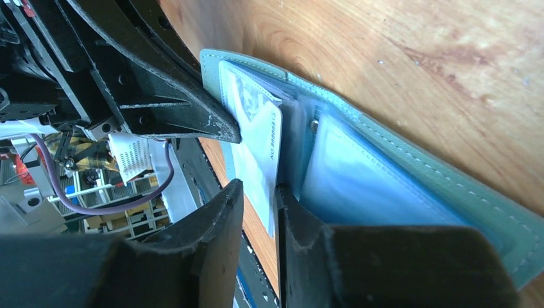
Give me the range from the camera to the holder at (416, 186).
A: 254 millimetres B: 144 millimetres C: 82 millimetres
C
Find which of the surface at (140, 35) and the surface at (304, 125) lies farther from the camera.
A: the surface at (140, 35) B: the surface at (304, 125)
A
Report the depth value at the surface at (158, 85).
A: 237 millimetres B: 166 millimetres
B
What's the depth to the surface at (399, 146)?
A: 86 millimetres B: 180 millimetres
A
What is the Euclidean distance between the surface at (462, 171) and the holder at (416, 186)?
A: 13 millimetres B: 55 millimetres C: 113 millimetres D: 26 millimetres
A
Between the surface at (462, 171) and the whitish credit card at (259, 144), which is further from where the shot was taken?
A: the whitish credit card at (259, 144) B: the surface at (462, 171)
A
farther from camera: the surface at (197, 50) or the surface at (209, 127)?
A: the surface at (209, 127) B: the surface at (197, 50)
B
